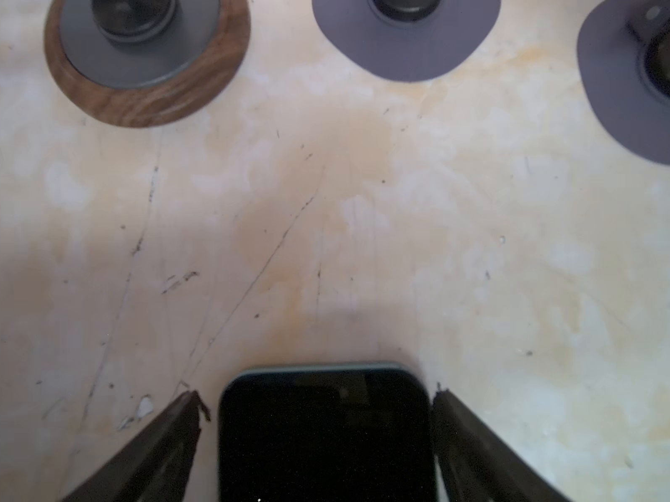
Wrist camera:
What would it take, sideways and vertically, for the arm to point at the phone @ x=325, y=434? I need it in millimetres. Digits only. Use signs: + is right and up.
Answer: [4, -11]
